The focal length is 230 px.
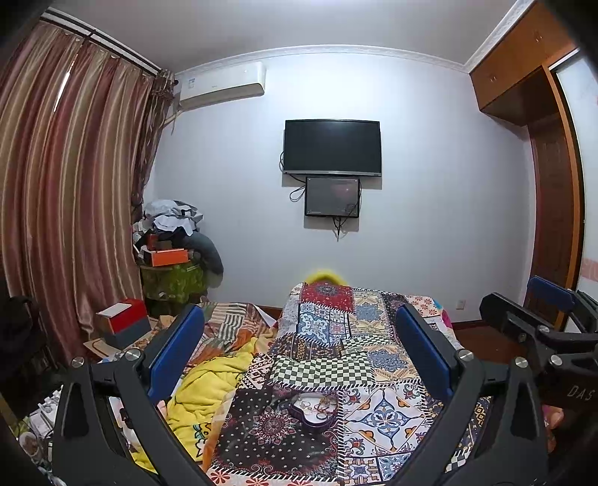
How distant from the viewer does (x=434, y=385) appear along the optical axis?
7.0 centimetres

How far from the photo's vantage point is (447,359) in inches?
2.70

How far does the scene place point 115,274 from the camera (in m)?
1.319

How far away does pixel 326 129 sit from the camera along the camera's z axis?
1.590m

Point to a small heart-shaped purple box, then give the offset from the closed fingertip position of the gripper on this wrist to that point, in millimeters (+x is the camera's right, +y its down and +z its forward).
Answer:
[315,408], offset (32, 313, 252)

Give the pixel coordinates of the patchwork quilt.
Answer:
[378, 411]

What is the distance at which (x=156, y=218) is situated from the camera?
59.40 inches

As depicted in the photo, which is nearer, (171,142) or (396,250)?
(396,250)

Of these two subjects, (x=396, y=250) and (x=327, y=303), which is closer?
(x=327, y=303)

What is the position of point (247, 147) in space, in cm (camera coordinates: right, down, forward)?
(-43.4, -77.0, 175.7)

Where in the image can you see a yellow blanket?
[202, 389]

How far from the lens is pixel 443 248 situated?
1608 millimetres

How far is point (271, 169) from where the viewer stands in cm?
174.6

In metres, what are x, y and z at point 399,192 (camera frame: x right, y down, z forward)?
(0.765, -0.368, 1.619)

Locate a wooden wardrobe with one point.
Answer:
[553, 209]

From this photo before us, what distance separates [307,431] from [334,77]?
2172mm

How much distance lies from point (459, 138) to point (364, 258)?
4.434ft

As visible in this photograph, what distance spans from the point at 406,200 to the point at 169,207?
72.56 inches

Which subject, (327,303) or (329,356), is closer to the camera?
(329,356)

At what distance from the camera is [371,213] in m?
1.671

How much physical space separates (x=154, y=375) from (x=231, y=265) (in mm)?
1901

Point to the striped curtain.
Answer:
[67, 187]
